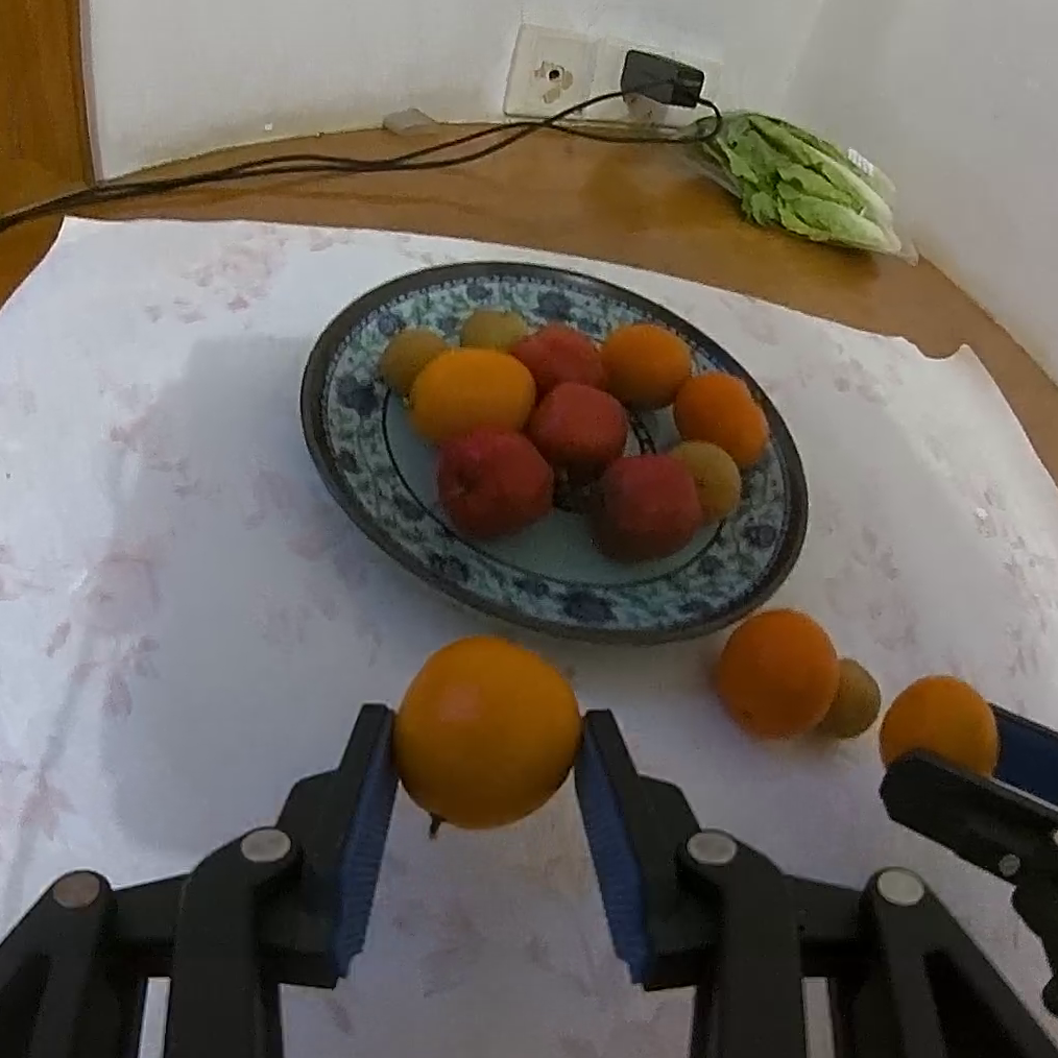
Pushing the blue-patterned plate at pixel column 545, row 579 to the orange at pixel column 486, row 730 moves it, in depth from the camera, closer
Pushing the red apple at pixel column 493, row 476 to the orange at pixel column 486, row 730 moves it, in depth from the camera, closer
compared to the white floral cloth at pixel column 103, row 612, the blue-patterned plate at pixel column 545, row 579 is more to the right in this shot.
